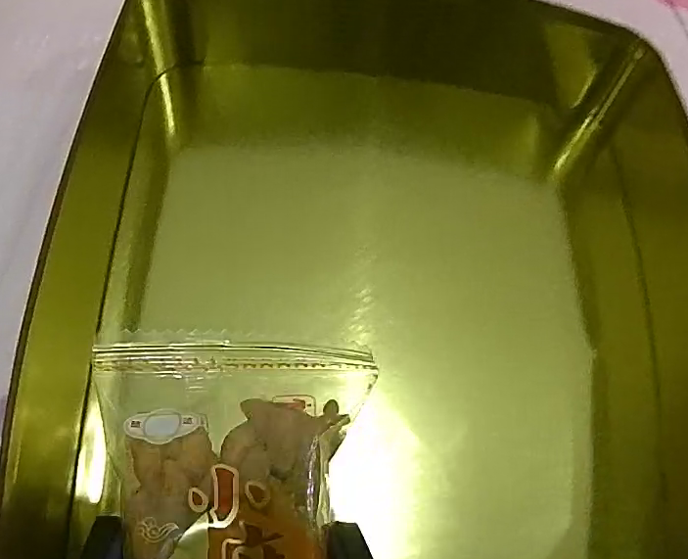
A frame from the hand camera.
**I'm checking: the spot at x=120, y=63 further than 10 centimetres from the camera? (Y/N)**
Y

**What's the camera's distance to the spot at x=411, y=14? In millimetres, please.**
Somewhere near 184 millimetres.

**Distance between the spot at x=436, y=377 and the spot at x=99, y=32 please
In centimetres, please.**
Best guess: 18.3 centimetres.

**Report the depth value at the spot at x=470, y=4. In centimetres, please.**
Its depth is about 18.0 centimetres.

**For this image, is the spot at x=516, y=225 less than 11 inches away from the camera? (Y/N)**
Y

